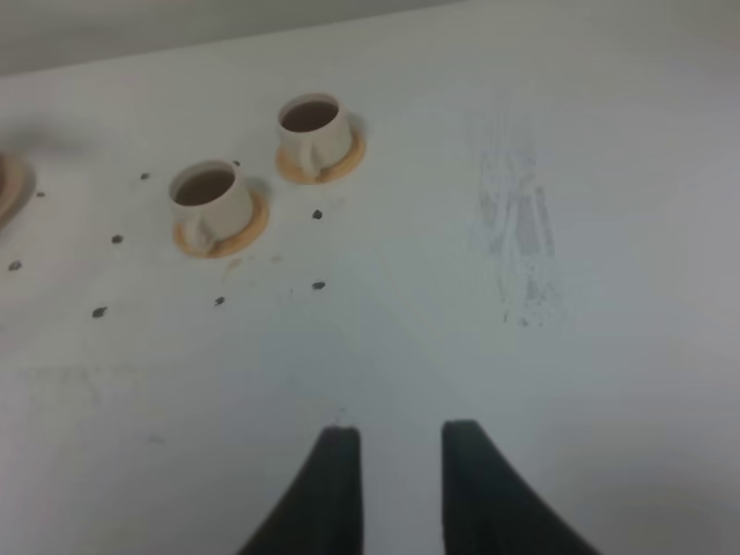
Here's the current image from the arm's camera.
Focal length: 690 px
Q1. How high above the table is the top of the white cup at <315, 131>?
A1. Approximately 0.046 meters.

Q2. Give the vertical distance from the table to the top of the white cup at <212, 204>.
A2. Approximately 0.046 meters.

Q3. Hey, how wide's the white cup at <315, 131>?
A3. Approximately 0.057 meters.

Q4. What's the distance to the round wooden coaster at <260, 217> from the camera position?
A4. Approximately 0.538 meters.

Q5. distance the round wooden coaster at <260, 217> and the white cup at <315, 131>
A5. Approximately 0.078 meters.

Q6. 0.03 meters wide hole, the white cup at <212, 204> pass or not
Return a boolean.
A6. False

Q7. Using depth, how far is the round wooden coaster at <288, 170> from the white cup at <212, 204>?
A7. Approximately 0.093 meters.

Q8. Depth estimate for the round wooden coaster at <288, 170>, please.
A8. Approximately 0.567 meters.

